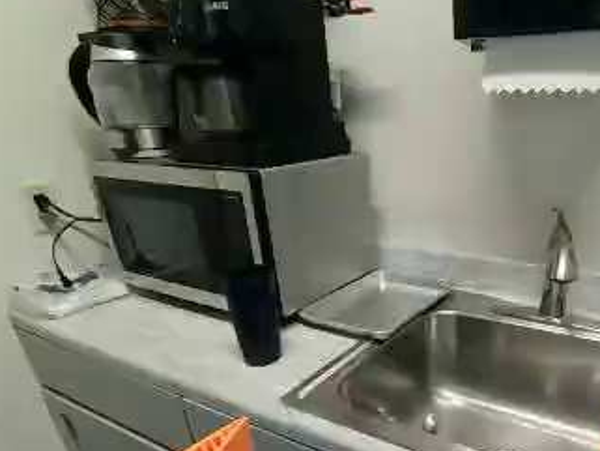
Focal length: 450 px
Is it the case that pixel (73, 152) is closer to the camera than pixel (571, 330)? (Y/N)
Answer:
N
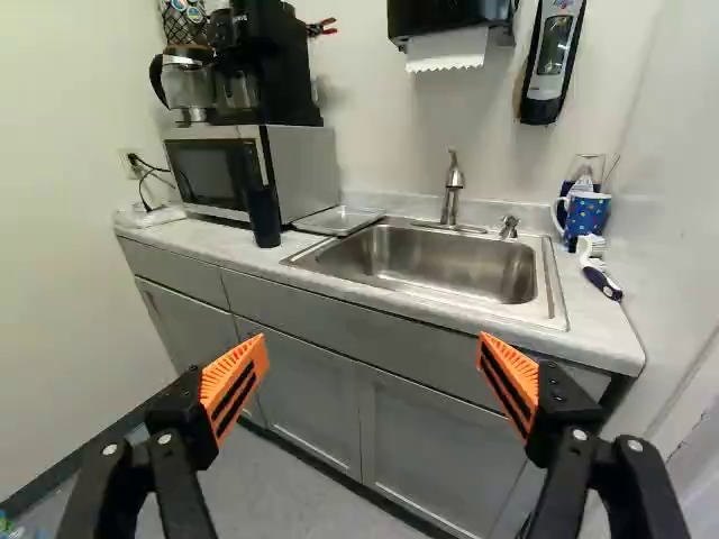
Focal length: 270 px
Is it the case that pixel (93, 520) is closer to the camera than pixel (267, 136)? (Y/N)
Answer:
Y
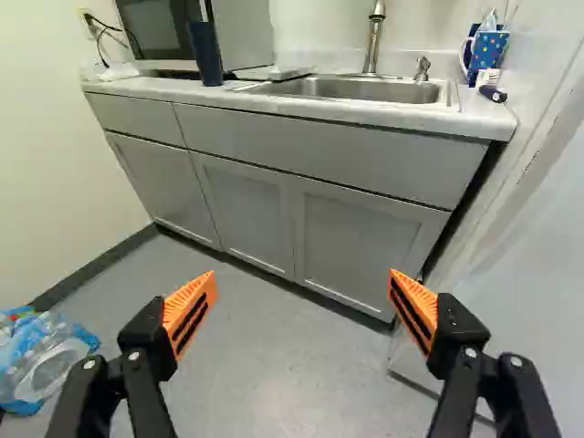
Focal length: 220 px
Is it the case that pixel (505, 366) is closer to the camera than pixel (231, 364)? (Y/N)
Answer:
Y
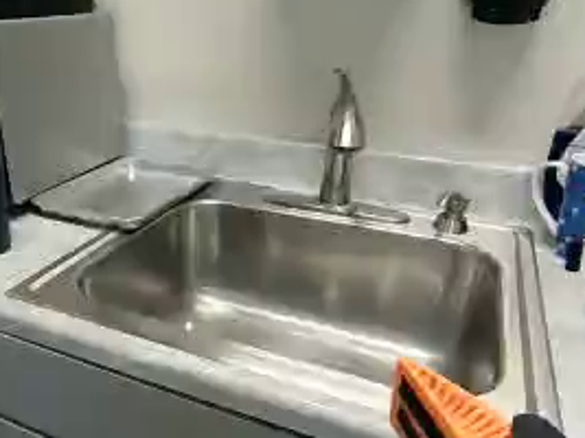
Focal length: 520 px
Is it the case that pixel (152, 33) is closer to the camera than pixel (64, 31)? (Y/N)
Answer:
N
